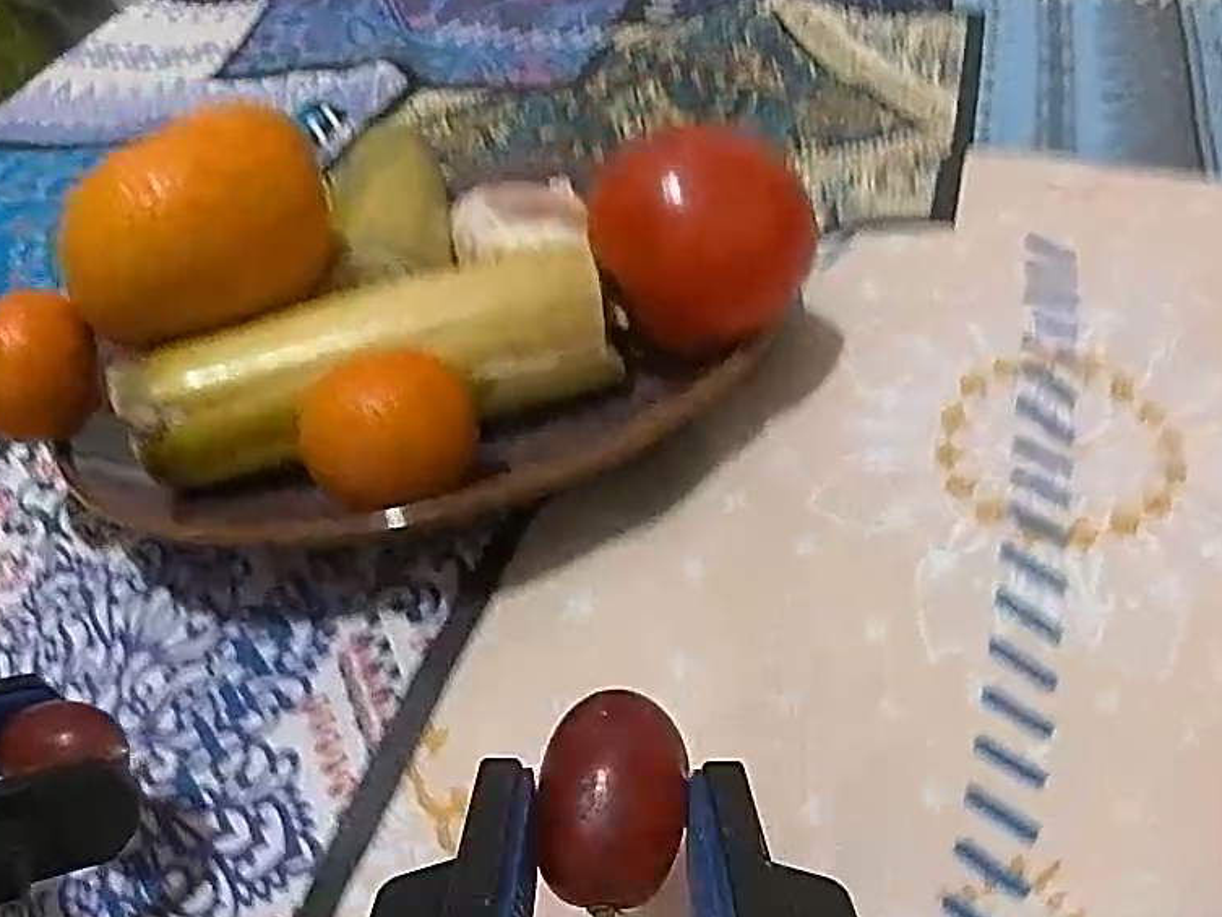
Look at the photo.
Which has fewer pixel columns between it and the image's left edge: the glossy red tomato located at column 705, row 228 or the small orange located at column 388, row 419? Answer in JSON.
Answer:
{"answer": "the small orange"}
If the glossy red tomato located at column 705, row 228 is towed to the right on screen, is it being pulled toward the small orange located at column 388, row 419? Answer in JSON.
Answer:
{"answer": "no"}
